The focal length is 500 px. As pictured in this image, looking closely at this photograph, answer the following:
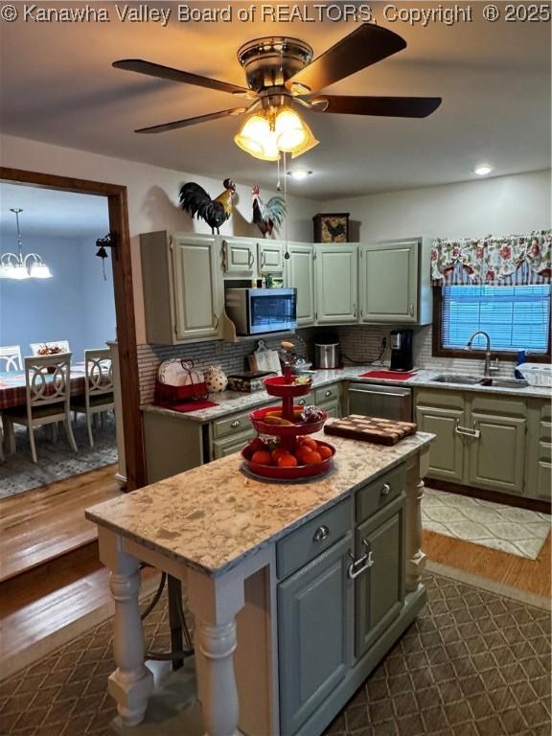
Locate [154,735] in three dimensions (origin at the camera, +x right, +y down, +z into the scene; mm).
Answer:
(-434, 1315, 1783)

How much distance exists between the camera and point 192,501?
1752mm

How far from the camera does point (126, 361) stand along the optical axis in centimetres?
349

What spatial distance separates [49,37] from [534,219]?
356cm

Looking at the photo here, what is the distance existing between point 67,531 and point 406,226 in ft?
12.2

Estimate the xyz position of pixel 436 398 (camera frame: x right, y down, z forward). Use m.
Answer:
(1.26, 0.24, 3.91)

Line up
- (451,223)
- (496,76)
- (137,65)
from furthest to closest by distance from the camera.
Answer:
(451,223)
(496,76)
(137,65)

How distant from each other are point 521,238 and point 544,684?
3071 mm

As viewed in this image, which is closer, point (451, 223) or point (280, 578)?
point (280, 578)

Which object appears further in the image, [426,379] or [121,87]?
[426,379]

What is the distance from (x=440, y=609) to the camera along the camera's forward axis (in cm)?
254

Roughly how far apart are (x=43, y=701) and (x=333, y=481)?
1494 millimetres

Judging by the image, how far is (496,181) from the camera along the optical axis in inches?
159

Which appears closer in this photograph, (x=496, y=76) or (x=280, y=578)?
(x=280, y=578)

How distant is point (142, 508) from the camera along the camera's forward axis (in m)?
1.71

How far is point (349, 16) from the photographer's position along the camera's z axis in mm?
1604

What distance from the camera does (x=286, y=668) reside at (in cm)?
159

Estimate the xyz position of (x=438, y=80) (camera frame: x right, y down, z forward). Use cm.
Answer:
(68, -121, 209)

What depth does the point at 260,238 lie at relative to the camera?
4332 mm

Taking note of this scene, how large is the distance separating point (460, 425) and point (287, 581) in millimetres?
2631

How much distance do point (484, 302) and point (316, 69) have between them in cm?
323

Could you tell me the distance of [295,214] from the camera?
189 inches

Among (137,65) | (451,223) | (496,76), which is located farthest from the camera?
(451,223)
